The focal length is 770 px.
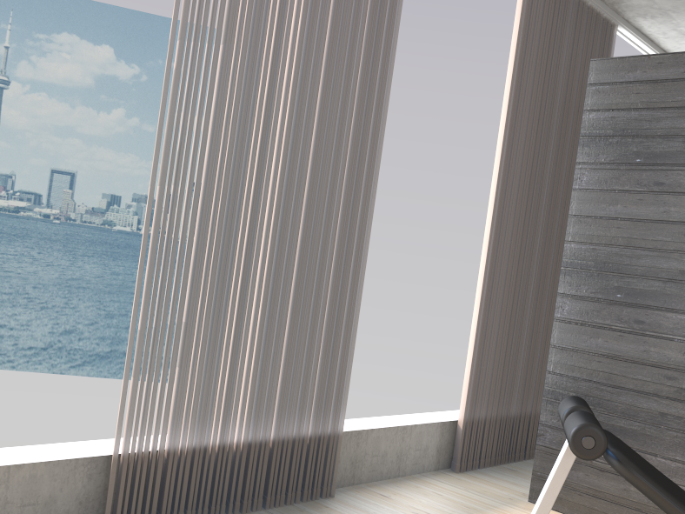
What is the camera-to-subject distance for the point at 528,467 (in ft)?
14.3

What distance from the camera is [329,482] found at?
10.9 ft

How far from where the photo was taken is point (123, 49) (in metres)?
31.0

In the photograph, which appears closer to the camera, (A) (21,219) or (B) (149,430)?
(B) (149,430)

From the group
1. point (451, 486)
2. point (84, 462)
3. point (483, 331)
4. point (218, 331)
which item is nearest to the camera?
point (84, 462)

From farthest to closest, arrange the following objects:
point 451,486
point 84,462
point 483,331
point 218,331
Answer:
point 483,331
point 451,486
point 218,331
point 84,462

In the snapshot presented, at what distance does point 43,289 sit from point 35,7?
425 inches

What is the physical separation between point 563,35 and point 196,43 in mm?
2528

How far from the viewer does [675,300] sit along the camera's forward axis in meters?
3.28

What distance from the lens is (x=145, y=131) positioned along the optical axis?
31322mm

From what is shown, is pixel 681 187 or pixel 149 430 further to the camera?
pixel 681 187

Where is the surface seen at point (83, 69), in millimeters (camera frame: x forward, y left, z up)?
(30609, 10124, 7326)

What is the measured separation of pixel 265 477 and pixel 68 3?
102 feet

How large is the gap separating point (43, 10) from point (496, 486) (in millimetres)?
30867

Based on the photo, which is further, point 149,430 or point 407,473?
point 407,473

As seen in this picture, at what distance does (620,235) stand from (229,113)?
1862 millimetres

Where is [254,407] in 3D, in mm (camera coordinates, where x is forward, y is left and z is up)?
(2996, 342, -585)

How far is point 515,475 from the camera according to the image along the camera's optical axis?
414cm

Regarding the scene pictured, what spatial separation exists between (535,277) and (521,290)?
0.17 metres

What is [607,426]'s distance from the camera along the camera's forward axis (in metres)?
3.43

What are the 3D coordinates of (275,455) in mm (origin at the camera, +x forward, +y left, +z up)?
(3065, 265, -790)

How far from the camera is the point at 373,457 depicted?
3.63 m

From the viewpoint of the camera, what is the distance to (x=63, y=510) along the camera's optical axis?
2.52 m
